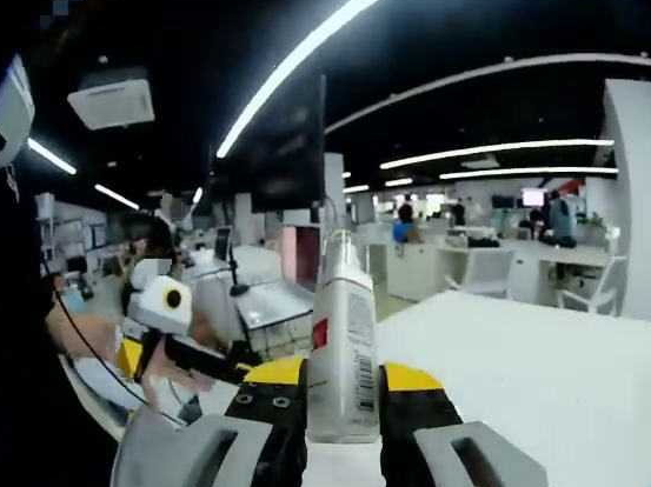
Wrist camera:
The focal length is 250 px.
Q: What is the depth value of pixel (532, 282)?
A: Pixel (532, 282) sits about 1.661 m away.
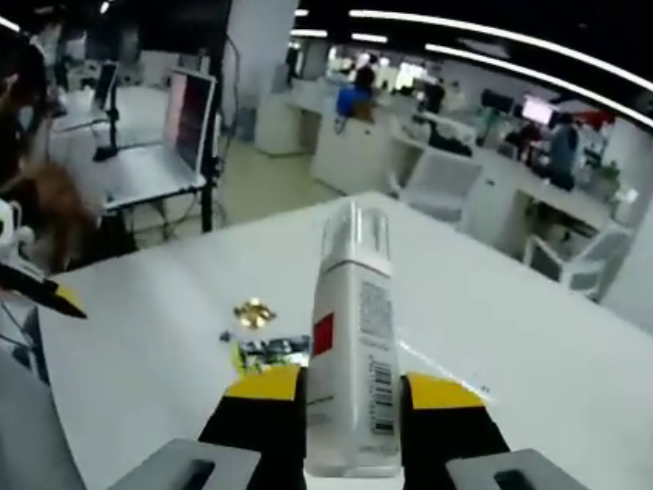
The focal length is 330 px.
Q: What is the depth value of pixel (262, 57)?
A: Pixel (262, 57) sits about 4.131 m away.
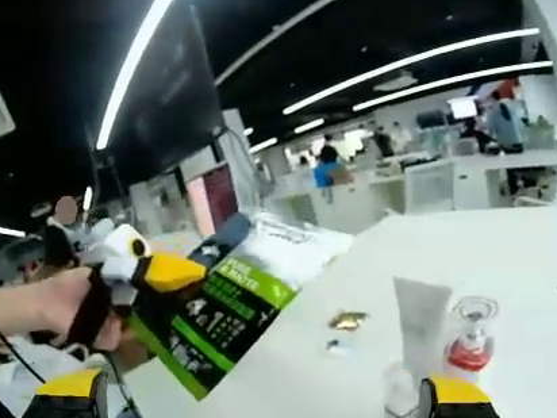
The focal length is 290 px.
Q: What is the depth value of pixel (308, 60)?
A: Pixel (308, 60) sits about 4.071 m away.
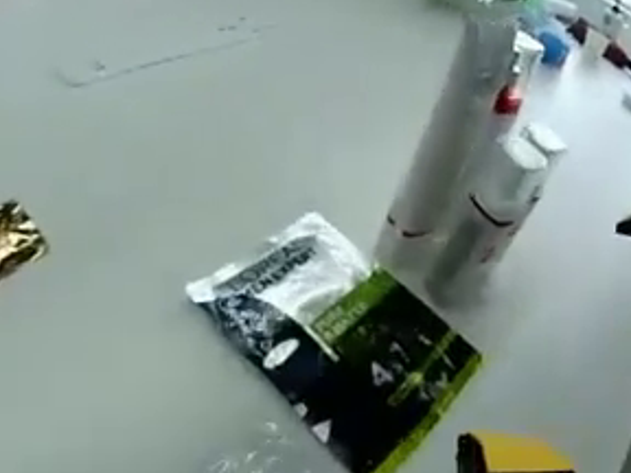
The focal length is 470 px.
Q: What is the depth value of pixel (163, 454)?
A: Pixel (163, 454) sits about 0.201 m away.
